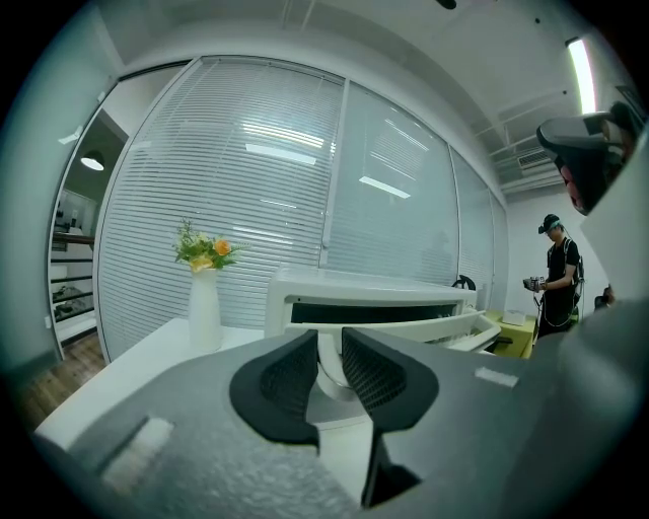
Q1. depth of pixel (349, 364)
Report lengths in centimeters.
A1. About 9.3 cm

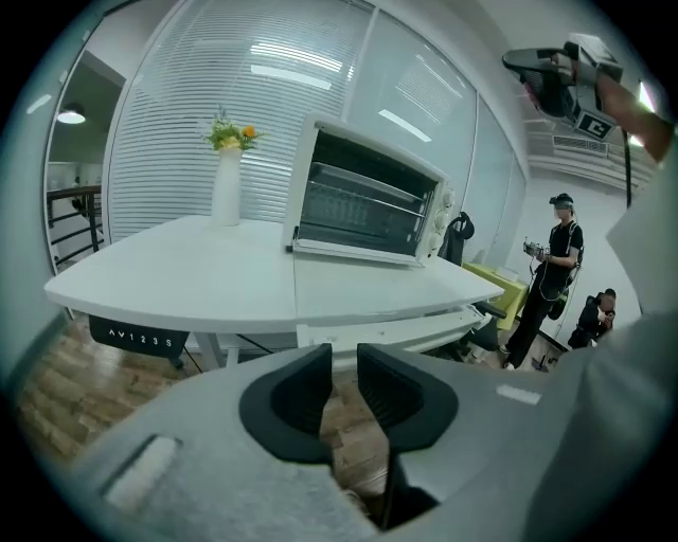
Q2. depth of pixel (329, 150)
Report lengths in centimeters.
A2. About 28.0 cm

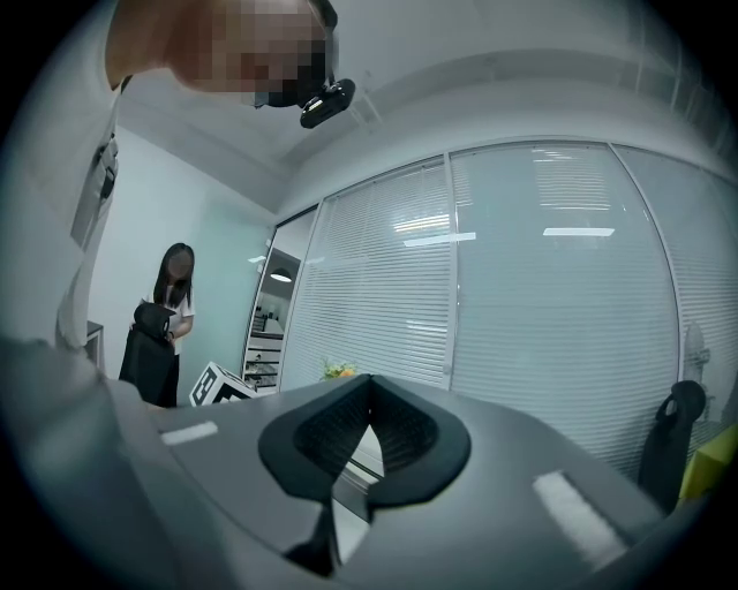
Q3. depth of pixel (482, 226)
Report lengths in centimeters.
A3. About 68.5 cm

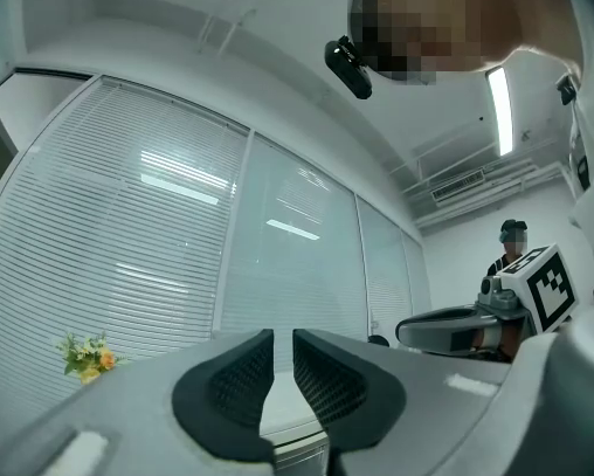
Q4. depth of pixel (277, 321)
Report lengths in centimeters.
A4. About 78.1 cm

